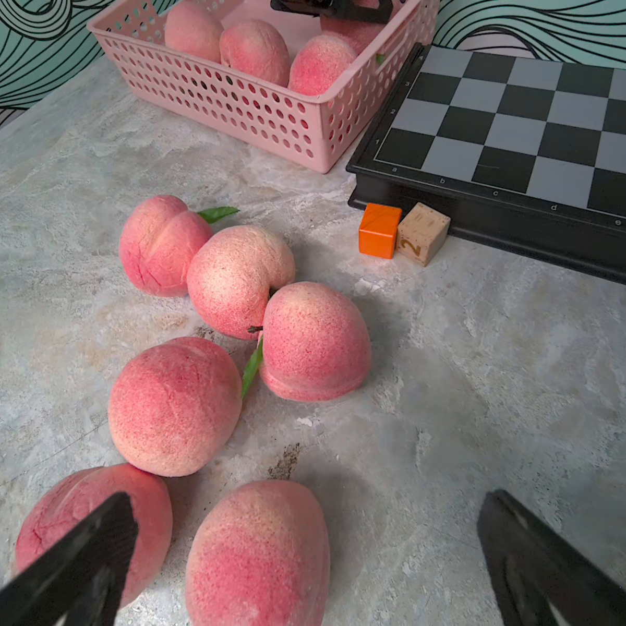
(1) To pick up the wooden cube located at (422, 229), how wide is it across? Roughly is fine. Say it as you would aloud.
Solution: thirty-six millimetres
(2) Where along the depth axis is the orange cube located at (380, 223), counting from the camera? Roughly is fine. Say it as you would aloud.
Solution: two hundred eighty-one millimetres
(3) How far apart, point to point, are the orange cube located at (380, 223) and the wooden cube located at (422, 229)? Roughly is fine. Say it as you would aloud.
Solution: thirty-two millimetres
